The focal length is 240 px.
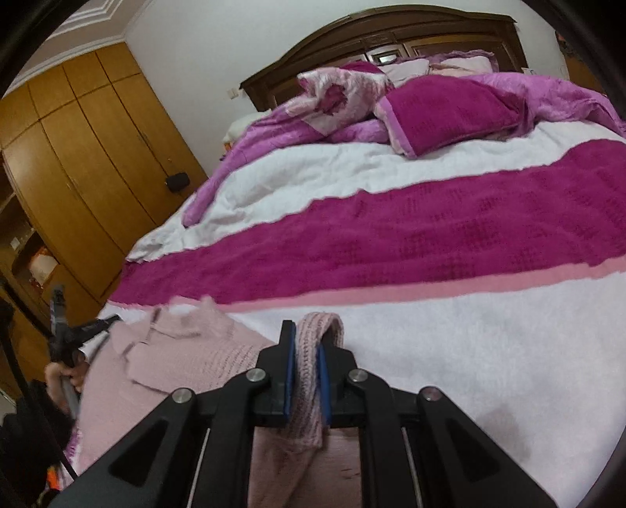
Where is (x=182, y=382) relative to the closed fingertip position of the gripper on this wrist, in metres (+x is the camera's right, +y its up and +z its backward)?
(-0.091, -0.050, -0.020)

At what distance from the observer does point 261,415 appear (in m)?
0.065

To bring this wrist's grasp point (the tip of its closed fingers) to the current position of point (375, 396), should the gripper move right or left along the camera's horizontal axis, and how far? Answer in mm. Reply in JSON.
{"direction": "right", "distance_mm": 22}

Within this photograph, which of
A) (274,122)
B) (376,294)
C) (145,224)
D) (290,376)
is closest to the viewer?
(290,376)

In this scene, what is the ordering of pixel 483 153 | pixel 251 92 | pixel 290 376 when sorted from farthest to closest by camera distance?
pixel 251 92 > pixel 483 153 > pixel 290 376

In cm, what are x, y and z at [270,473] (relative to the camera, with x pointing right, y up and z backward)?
(-1.5, -9.8, -8.2)

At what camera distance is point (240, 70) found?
1307 mm

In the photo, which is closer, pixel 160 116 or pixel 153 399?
pixel 153 399

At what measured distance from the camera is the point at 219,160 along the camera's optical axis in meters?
2.005

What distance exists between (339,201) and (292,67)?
153.9 centimetres

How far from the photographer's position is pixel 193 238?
484 mm

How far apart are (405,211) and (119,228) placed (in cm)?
193.5

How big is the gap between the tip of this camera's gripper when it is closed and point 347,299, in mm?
49

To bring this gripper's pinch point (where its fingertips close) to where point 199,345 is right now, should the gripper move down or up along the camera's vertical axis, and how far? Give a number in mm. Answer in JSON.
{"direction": "down", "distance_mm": 24}

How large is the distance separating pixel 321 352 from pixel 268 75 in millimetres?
1833

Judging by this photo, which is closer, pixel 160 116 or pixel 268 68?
pixel 268 68

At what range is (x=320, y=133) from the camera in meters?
0.443

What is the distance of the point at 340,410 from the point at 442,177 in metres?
0.275

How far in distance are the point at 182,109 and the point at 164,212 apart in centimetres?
101.2

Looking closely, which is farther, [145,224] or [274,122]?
[145,224]

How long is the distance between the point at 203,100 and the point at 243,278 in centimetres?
211.0

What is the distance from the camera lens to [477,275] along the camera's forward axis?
0.406ft

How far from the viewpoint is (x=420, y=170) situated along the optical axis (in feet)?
0.872

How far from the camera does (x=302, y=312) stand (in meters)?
0.173

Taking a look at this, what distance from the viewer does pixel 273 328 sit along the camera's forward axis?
16.9cm

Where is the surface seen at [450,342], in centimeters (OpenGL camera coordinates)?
(8.0, -4.0, -10.6)

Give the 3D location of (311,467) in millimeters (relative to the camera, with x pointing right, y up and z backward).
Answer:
(4, -89, -80)
